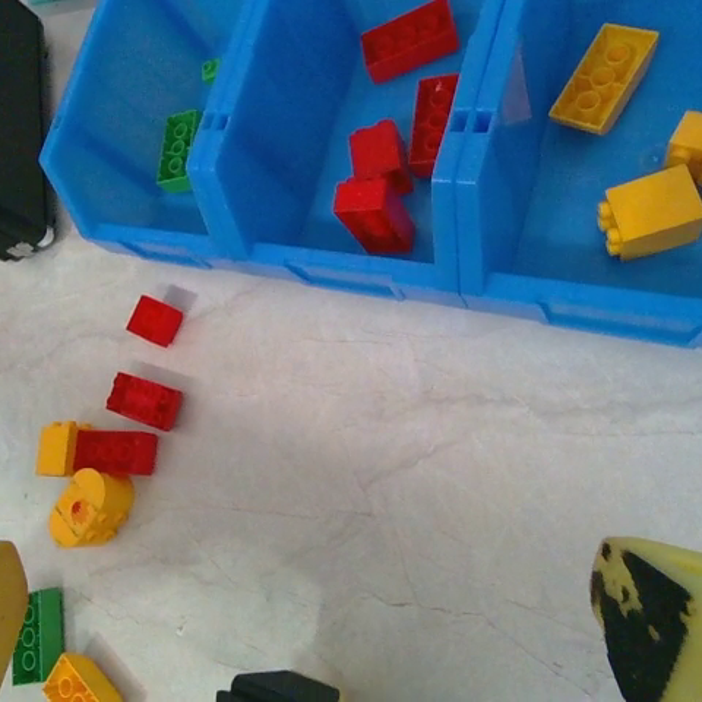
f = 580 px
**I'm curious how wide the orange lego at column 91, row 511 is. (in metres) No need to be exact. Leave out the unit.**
0.05

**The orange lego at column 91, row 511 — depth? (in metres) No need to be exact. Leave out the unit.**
0.42

